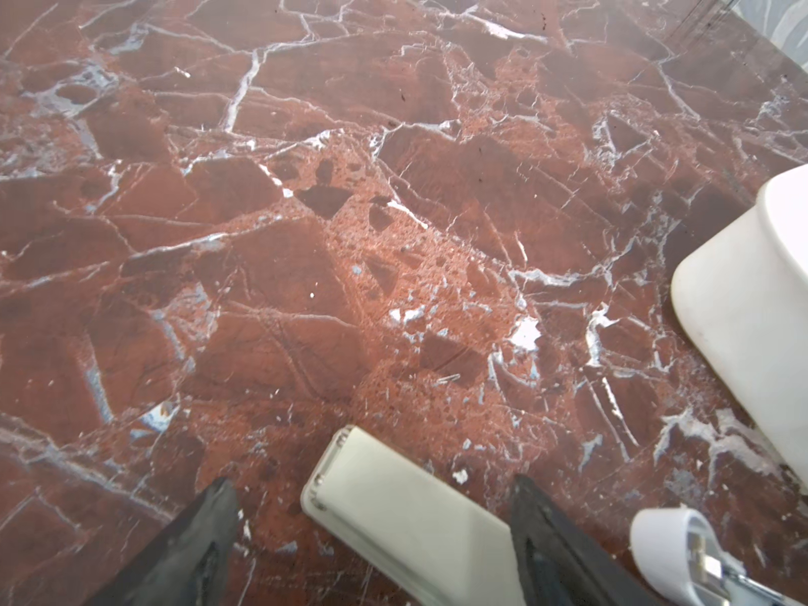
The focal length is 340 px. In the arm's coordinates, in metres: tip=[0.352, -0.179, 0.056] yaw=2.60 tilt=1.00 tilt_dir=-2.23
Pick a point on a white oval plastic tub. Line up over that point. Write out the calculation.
White oval plastic tub: pixel (765, 287)
Where the gripper would land: (362, 499)
Gap right in the picture ≈ 0.180 m
Gap up in the picture ≈ 0.078 m
Picture right, in the arm's axes = (cos(yaw), sin(yaw)) = (cos(2.60), sin(2.60)) = (-0.857, 0.516)
Picture up, in the arm's axes = (-sin(yaw), cos(yaw)) = (-0.516, -0.857)
Move = gap right · picture right + gap up · picture up = 0.180 · (-0.857, 0.516) + 0.078 · (-0.516, -0.857) = (-0.195, 0.026) m
New position = tip + move = (0.352, -0.179) + (-0.195, 0.026) = (0.157, -0.153) m
Distance to move = √((-0.195)² + 0.026²) = 0.197 m
Lined up already (within 0.02 m)? 0.197 ≥ 0.02, so no
